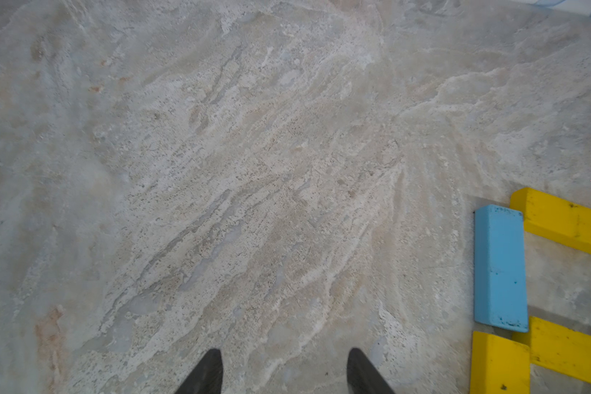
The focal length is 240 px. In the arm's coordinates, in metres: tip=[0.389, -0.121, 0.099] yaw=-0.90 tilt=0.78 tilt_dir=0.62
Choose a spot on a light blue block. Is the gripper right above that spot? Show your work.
Light blue block: at (501, 267)
Spot straight below the gripper: (279, 332)
Error right in the picture ≈ 0.167 m
Error up in the picture ≈ 0.041 m
Picture right, in the arm's axes = (cos(yaw), sin(yaw)) = (cos(-0.90), sin(-0.90)) = (0.622, -0.783)
Picture up, in the arm's axes = (-sin(yaw), cos(yaw)) = (0.783, 0.622)
Move = error right × picture right + error up × picture up = 0.167 × (0.622, -0.783) + 0.041 × (0.783, 0.622) = (0.136, -0.105) m
New position = tip + move = (0.389, -0.121) + (0.136, -0.105) = (0.525, -0.226) m
Distance to move = √(0.136² + (-0.105)²) = 0.172 m
Lined up (within 0.02 m)? 0.172 ≥ 0.02, so no
